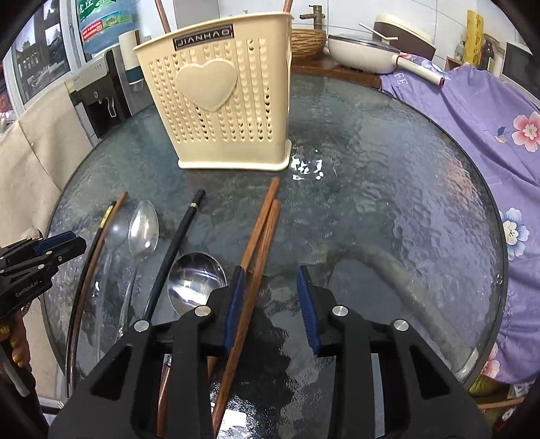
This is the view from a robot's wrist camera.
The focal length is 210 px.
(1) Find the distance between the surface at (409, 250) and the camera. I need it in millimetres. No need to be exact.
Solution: It's roughly 153 mm from the lens.
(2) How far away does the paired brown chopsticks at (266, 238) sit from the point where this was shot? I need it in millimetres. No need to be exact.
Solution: Its depth is about 164 mm.
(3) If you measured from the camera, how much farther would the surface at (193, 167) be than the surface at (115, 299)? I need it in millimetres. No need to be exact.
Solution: Approximately 93 mm.
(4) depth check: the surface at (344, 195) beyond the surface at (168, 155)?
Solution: No.
